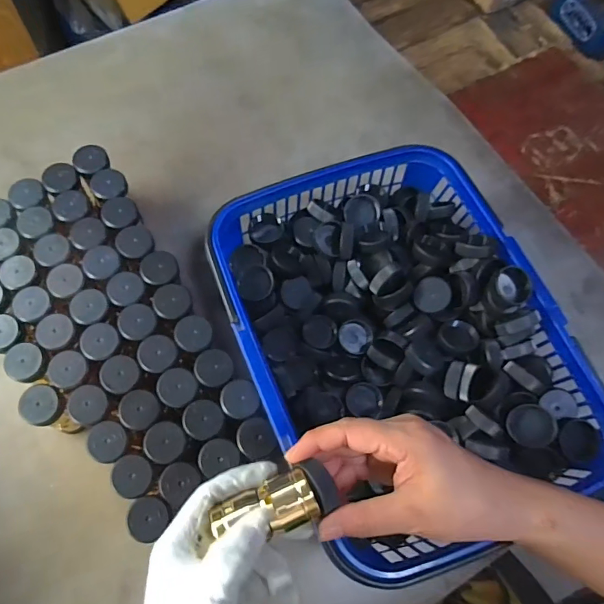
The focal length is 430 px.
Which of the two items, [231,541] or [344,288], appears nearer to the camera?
[231,541]

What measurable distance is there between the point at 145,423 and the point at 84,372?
0.234ft

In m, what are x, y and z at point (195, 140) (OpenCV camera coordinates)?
(-0.131, -0.193, 0.535)

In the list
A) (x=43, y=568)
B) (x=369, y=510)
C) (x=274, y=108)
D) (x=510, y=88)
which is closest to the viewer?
(x=369, y=510)

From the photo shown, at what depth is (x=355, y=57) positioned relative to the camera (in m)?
0.620

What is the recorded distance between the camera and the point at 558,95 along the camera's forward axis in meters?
0.640

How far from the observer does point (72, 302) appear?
1.223ft

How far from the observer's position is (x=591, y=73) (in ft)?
2.182

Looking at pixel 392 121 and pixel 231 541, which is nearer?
pixel 231 541

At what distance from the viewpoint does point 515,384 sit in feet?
1.228

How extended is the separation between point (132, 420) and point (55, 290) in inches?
5.56

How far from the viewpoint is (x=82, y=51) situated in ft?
1.804

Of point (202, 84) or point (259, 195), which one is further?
point (202, 84)

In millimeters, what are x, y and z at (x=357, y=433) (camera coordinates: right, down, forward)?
(32, 79, 253)

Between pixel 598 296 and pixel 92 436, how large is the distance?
1.770 ft

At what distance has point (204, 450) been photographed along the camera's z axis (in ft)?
1.103

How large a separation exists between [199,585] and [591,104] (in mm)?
732

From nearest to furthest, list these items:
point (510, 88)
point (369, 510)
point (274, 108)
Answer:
point (369, 510), point (274, 108), point (510, 88)

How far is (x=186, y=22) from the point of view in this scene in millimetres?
620

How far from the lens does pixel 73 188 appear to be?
1.377ft

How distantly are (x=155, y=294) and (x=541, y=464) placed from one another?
361 millimetres

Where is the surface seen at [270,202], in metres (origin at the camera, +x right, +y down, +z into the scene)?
(-0.033, -0.094, 0.429)

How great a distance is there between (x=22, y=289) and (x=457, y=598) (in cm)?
50.3
